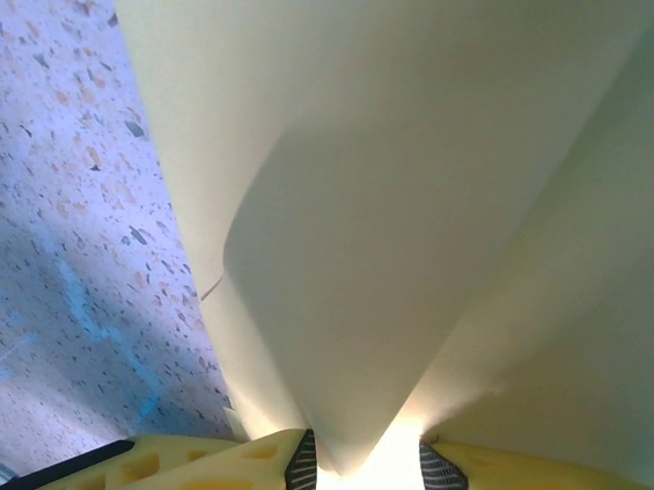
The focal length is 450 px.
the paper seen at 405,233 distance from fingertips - 0.050 m
